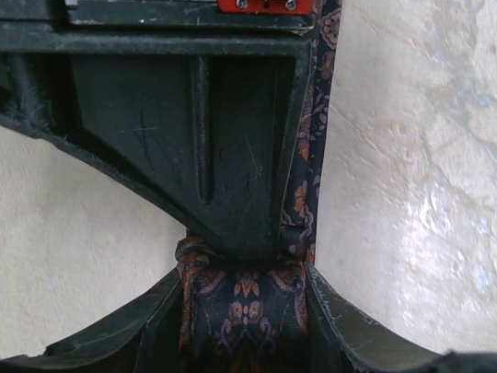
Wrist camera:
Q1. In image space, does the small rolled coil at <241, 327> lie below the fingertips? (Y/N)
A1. Y

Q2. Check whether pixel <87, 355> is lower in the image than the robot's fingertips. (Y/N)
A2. Y

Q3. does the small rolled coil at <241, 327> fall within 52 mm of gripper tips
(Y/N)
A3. Y

